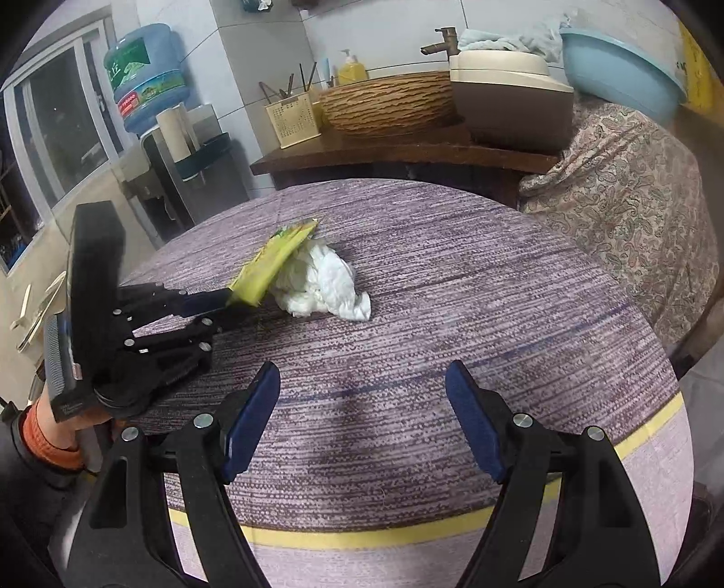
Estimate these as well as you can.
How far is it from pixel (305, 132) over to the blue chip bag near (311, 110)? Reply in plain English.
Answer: I can't find the blue chip bag in this picture.
Locate the wooden counter and estimate the distance from the camera (centimeters).
Answer: (385, 152), 53 cm
Is a crumpled tissue visible? Return a boolean.
Answer: True
If you measured straight from pixel (420, 220) to the woven basin near (385, 106) with a ruler, what would you get? Reply in plain English.
Answer: Best guess: 38 cm.
pixel (384, 341) further from lens than the soap bottle
Return a boolean.
Answer: False
